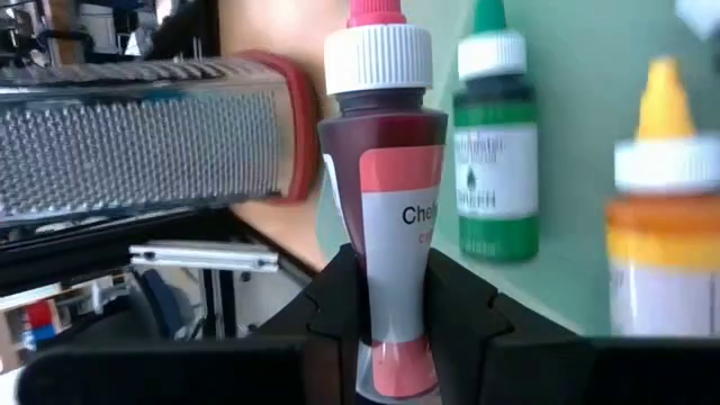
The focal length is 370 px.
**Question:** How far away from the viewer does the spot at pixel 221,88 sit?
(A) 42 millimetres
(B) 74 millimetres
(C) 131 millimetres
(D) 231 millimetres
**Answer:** (D)

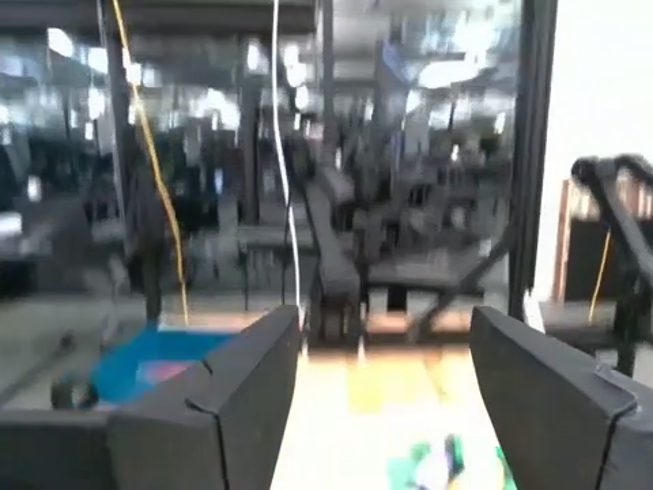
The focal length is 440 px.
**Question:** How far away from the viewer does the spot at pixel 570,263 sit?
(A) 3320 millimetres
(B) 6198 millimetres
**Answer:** (A)

